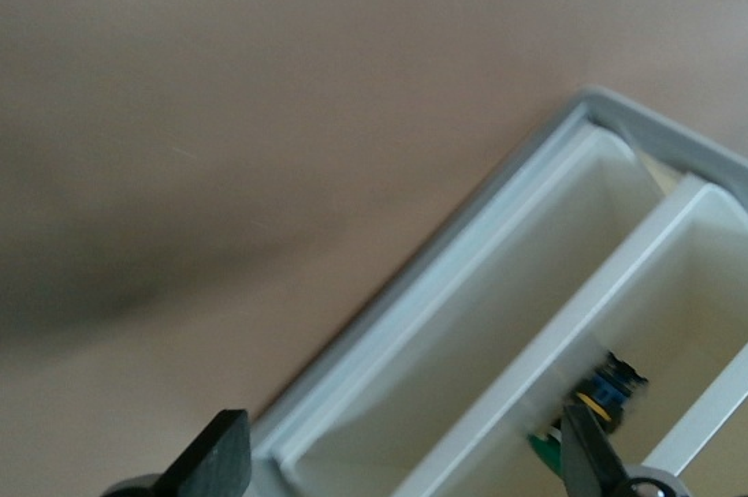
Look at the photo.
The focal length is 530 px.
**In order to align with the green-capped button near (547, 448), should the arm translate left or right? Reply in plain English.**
The lateral correction needed for the green-capped button near (547, 448) is to the right.

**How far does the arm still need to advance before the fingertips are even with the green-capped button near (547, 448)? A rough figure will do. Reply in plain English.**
Projected onto the approach axis, the distance from the fingertips to the green-capped button near (547, 448) comes to 0.15 metres.

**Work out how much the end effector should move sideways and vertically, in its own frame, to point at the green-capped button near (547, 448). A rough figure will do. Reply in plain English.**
The in-plane displacement from the gripper axis to the green-capped button near (547, 448) amounts to 0.07 metres to the right and 0.09 metres down.

